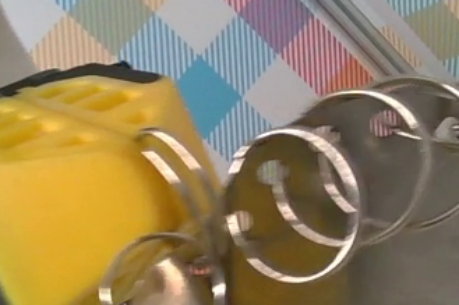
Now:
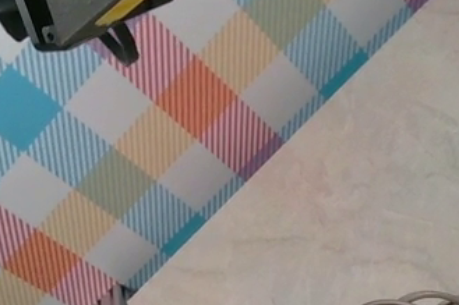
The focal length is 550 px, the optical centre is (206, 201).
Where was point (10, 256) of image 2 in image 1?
out of view
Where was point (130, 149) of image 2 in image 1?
out of view
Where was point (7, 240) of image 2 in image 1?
out of view
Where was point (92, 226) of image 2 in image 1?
out of view
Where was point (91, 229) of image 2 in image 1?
out of view
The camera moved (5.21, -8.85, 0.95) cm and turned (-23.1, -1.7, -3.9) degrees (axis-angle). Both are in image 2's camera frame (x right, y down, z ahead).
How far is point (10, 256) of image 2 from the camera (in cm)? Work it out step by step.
Match in image 1: out of view, so can't triangulate
Estimated depth ≈ 83.5 cm
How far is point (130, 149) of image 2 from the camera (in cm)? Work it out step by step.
Match in image 1: out of view, so can't triangulate
Estimated depth ≈ 79.6 cm
